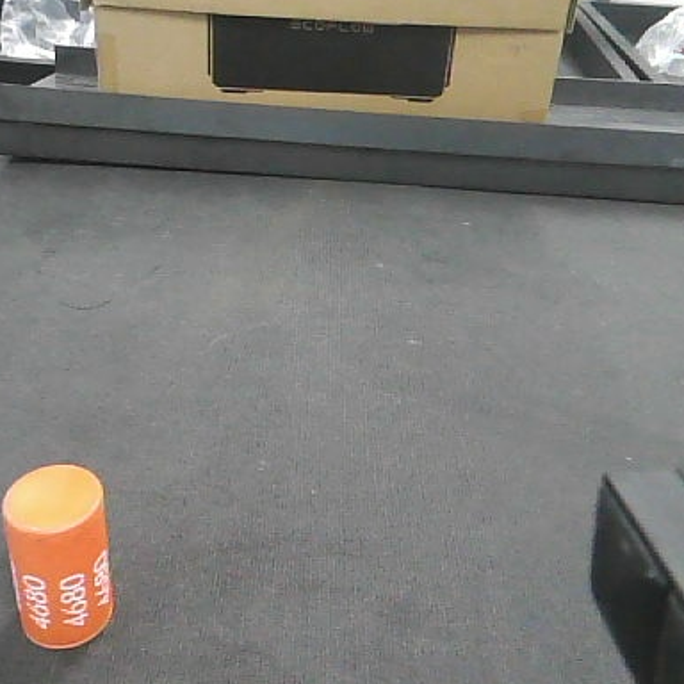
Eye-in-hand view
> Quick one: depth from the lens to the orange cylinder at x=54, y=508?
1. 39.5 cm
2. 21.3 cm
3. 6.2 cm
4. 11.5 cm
1. 39.5 cm
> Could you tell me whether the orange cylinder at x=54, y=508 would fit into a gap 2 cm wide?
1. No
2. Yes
1. No
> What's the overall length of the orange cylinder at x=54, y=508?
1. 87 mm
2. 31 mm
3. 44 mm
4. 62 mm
1. 87 mm
